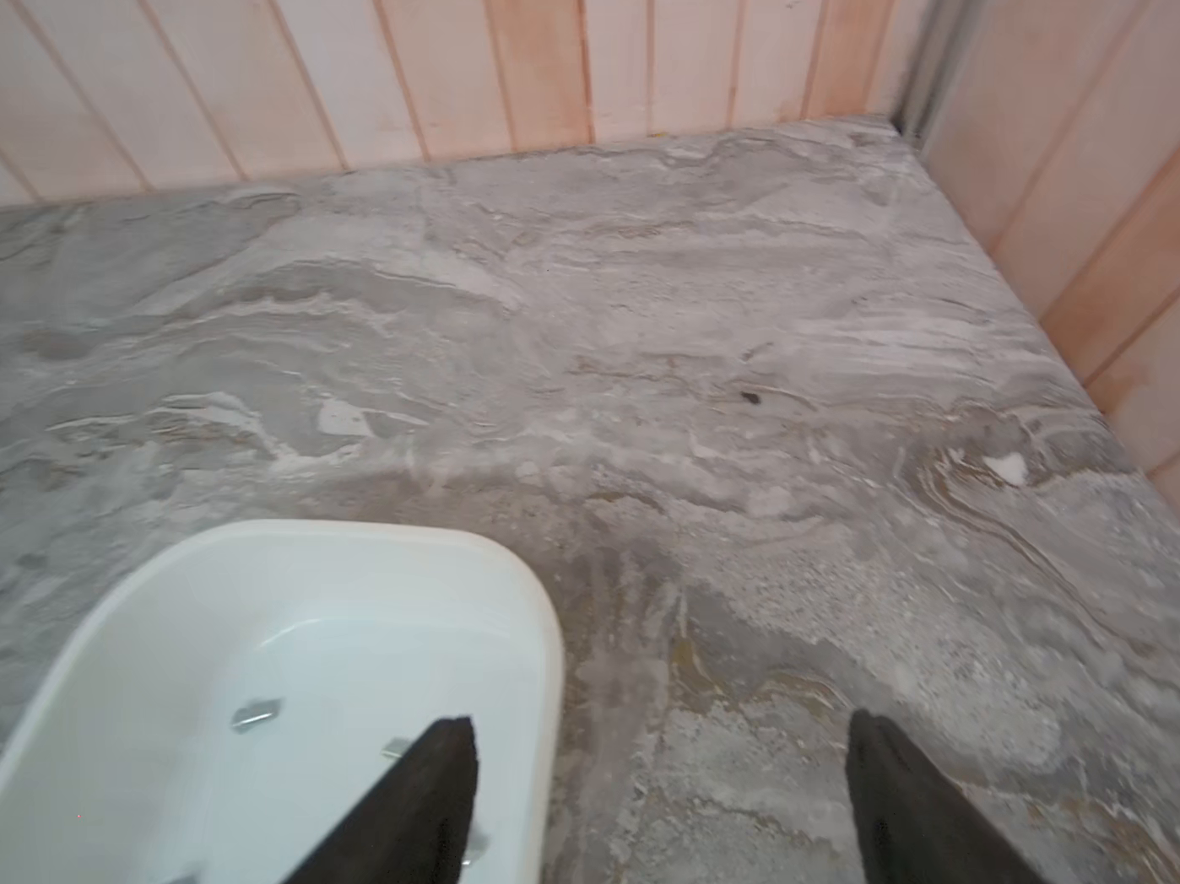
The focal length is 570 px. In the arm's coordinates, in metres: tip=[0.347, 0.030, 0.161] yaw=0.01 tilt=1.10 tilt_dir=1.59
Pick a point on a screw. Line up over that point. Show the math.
Screw: pixel (257, 714)
Spot straight below the gripper: (669, 816)
Offset right in the picture ≈ -0.171 m
Offset up in the picture ≈ 0.030 m
Picture right, in the arm's axes = (cos(yaw), sin(yaw)) = (cos(0.01), sin(0.01)) = (1.000, 0.010)
Picture up, in the arm's axes = (-sin(yaw), cos(yaw)) = (-0.010, 1.000)
Move = offset right × picture right + offset up × picture up = -0.171 × (1.000, 0.010) + 0.030 × (-0.010, 1.000) = (-0.171, 0.028) m
New position = tip + move = (0.347, 0.030) + (-0.171, 0.028) = (0.176, 0.058) m
Distance to move = √((-0.171)² + 0.028²) = 0.173 m
Already lined up (within 0.02 m)? 0.173 ≥ 0.02, so no
